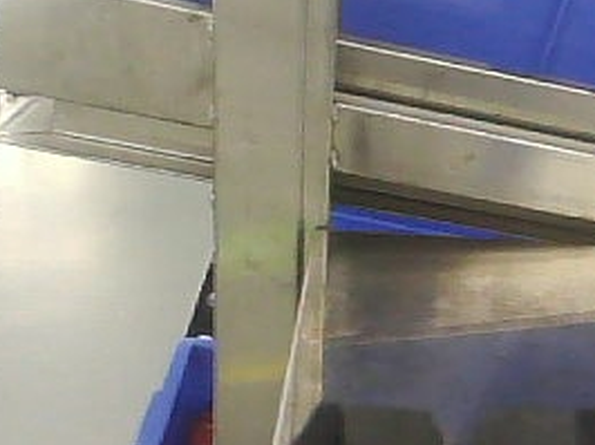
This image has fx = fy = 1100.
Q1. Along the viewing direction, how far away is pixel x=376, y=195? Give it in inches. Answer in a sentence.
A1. Measured from the camera, pixel x=376, y=195 is 25.0 in away.

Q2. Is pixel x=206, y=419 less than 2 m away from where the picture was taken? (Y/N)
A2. Y

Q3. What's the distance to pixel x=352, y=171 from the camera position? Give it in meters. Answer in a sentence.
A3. The range from the camera to pixel x=352, y=171 is 0.618 m.

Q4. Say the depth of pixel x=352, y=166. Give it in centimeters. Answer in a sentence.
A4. Pixel x=352, y=166 appears at a camera distance of 61.7 cm.

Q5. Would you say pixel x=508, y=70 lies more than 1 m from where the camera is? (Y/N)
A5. N

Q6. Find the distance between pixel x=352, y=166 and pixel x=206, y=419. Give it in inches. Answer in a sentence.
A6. Between pixel x=352, y=166 and pixel x=206, y=419, the distance is 19.6 in.

